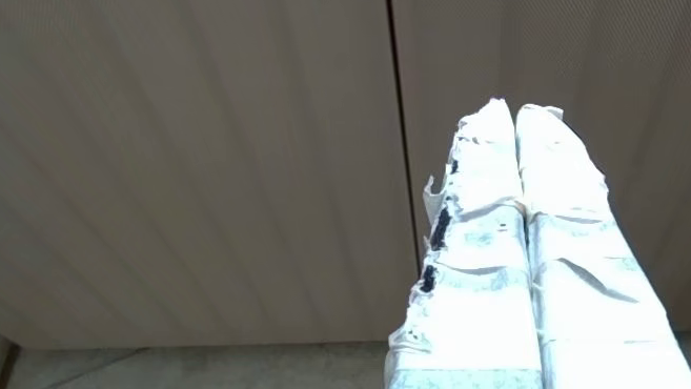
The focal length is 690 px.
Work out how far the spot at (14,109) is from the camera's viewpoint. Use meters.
Approx. 0.419 meters
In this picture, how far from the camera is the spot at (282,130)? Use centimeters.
Approx. 41.4 centimeters
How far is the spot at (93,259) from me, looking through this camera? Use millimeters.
Approx. 580 millimeters
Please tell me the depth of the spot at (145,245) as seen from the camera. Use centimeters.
Approx. 55.2 centimeters
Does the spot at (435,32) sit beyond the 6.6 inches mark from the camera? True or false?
True
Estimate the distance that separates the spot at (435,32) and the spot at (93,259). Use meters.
Approx. 0.368 meters
